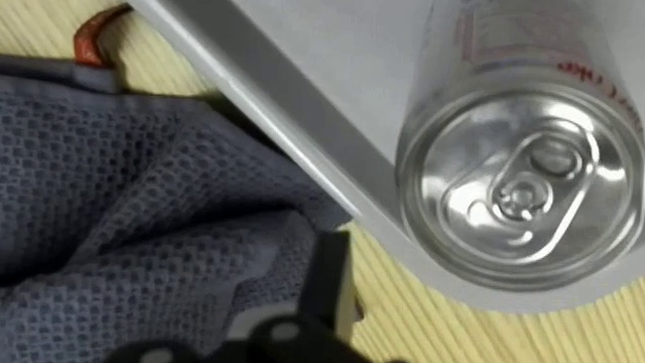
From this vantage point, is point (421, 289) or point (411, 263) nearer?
point (411, 263)

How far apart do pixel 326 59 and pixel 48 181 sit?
0.383 ft

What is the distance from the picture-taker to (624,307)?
0.29 meters

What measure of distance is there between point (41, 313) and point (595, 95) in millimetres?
199

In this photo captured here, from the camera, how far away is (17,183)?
288mm

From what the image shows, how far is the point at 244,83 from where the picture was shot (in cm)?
25.3

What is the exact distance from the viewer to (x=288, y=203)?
0.28 meters

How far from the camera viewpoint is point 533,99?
14.3 centimetres

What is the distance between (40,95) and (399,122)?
0.426 ft

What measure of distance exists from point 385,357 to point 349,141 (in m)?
0.11

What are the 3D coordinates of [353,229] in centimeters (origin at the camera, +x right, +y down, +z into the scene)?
(1.3, 2.0, 29.7)

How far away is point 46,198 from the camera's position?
29.3 cm

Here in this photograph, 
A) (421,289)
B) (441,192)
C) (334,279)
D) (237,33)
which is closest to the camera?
(334,279)

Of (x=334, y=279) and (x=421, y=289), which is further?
(x=421, y=289)

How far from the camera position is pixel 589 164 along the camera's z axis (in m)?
0.15

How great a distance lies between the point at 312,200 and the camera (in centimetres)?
27.9

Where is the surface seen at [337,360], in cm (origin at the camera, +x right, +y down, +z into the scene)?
(0.2, 2.6, 10.6)

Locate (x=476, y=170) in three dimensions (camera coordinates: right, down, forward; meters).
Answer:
(0.033, -0.002, 0.153)

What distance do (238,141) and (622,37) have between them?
13.5cm

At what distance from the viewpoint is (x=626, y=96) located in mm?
148

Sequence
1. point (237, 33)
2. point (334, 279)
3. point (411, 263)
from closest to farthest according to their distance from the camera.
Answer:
point (334, 279) < point (237, 33) < point (411, 263)

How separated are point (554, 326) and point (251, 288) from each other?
0.426ft

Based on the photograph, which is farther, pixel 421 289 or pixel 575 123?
pixel 421 289
